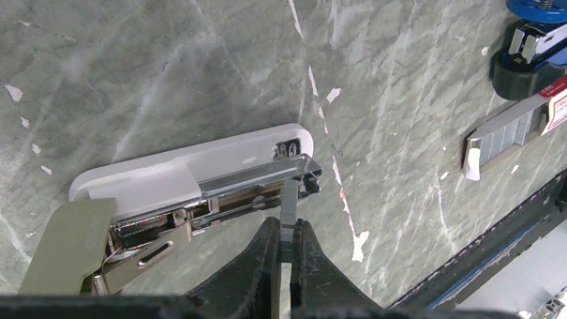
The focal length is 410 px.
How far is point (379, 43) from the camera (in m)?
0.197
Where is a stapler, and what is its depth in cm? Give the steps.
Position in the image: (149, 200)
Edges: (28, 269), (305, 130)
Apparent span = √((305 - 28)² + (269 - 130)²) = 310 px
Actual span ≈ 11.9 cm
Distance from the camera = focal length · actual span / apparent span = 410 · 11.9 / 310 = 15.7 cm
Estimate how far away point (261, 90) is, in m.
0.175
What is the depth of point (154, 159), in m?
0.160
